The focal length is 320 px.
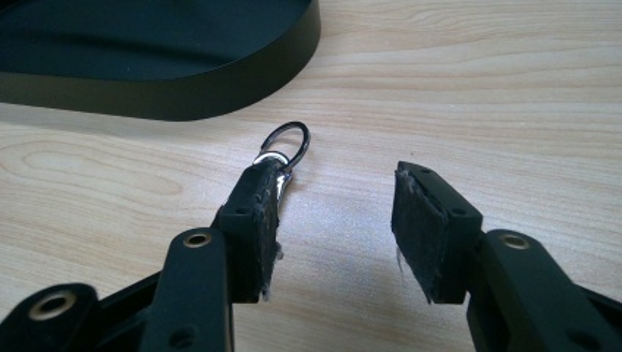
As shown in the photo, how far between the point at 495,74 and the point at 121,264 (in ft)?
0.680

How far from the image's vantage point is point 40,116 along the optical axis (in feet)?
0.643

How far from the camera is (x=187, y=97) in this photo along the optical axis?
165mm

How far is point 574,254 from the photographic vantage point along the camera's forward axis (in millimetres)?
118

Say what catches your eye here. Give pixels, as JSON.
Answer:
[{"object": "ring", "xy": [286, 138]}]

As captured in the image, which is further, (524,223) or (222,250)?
(524,223)

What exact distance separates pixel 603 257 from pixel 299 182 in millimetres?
120

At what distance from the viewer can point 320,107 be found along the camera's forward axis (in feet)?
0.567

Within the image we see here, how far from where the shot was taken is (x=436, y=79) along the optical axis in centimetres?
17.5

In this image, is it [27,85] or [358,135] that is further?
[27,85]

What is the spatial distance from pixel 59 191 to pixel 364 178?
15.4cm

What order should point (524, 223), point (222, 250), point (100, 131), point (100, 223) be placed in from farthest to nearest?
point (100, 131) > point (100, 223) > point (524, 223) > point (222, 250)

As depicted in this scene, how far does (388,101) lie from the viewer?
170 mm

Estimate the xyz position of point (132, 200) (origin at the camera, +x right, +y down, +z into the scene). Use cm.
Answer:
(-8.6, 1.2, 15.4)

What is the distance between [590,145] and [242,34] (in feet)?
0.667

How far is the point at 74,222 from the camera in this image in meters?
0.151

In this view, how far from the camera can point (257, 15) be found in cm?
22.6

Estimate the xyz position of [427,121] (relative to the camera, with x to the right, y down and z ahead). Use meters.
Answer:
(0.059, -0.027, 0.160)
